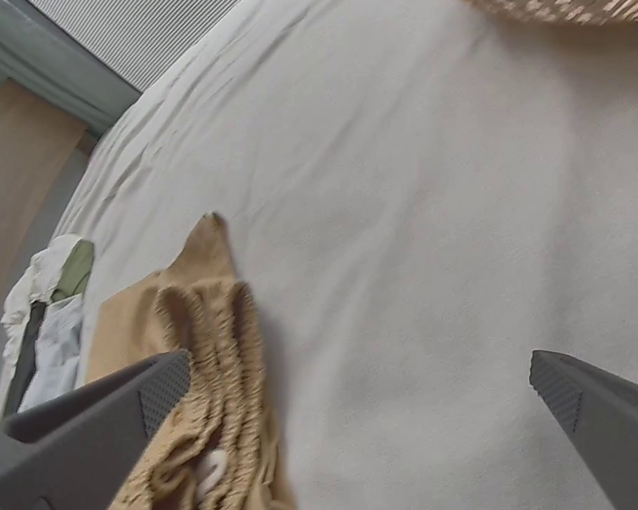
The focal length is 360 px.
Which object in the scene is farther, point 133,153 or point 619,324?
point 133,153

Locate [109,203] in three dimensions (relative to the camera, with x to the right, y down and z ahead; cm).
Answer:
(-43.6, -9.1, 70.0)

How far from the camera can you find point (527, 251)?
14.2 cm

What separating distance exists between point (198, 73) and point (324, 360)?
2.492 ft

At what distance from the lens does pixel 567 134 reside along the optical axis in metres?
0.145

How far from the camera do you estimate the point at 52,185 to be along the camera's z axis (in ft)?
3.625

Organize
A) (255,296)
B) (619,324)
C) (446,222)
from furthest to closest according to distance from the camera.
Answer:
(255,296) → (446,222) → (619,324)

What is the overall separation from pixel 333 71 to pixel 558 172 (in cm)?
25.9

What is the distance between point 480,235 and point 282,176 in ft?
0.619

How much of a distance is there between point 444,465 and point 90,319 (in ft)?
1.707

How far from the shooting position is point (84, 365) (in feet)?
1.476

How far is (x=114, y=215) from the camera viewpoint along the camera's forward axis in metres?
0.637

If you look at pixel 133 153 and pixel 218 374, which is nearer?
pixel 218 374

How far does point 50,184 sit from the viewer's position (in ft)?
3.604

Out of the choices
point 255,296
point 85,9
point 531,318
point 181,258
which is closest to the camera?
point 531,318

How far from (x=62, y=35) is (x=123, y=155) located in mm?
748

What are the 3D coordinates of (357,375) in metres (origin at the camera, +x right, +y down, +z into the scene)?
(0.018, 0.060, 0.178)

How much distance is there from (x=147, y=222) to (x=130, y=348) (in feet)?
0.814

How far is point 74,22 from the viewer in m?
1.039

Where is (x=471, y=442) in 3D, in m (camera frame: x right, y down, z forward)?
(0.057, 0.075, 0.130)

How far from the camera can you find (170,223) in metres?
0.431

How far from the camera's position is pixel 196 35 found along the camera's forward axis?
1.122 meters

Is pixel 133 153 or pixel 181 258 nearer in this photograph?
pixel 181 258
